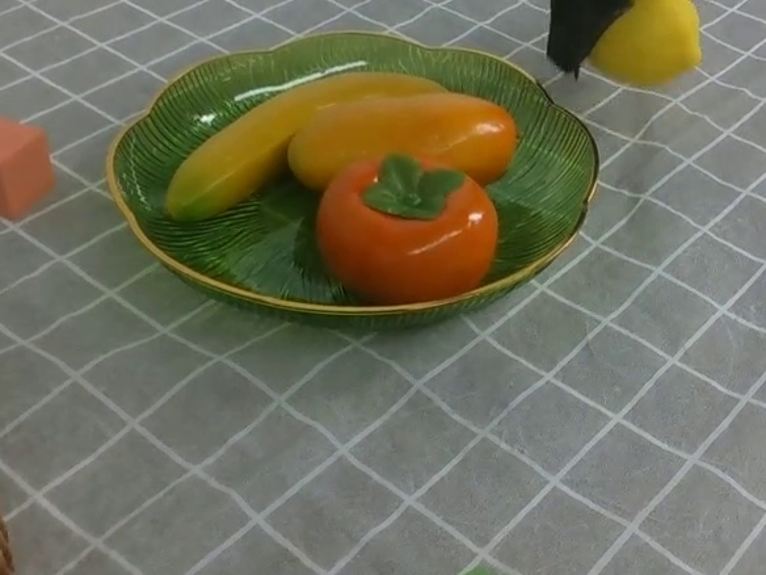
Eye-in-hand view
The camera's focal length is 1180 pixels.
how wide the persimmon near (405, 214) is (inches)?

Roughly 3.3 in.

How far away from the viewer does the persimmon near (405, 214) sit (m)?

About 0.537 m from the camera.

